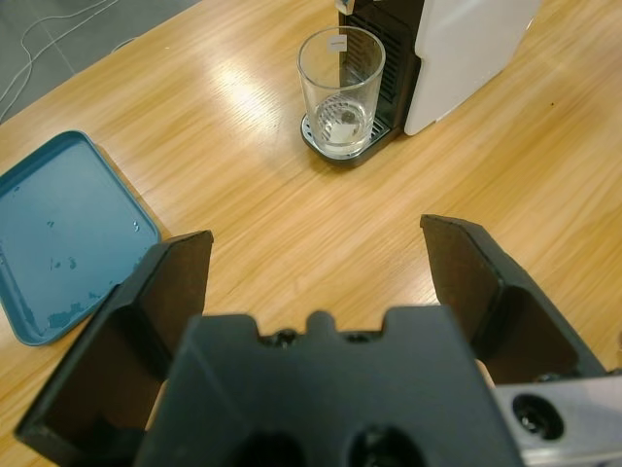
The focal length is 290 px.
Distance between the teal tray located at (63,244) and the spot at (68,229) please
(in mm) 19 mm.
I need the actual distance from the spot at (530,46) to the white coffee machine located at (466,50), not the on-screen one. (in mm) 197 mm.
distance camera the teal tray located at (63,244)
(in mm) 316 mm.
